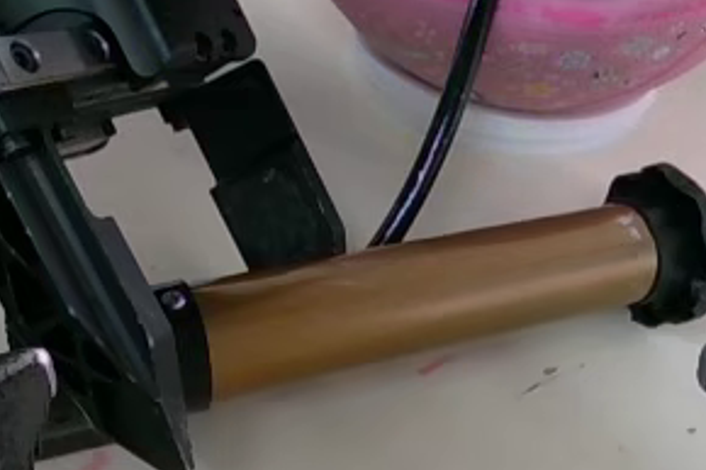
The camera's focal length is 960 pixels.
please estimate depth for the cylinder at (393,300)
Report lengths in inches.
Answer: ~9.1 inches.
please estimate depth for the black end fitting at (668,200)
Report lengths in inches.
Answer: ~10.2 inches.
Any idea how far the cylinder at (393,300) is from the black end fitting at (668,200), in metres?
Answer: ~0.088 metres.
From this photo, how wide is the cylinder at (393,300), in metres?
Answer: ~0.025 metres.
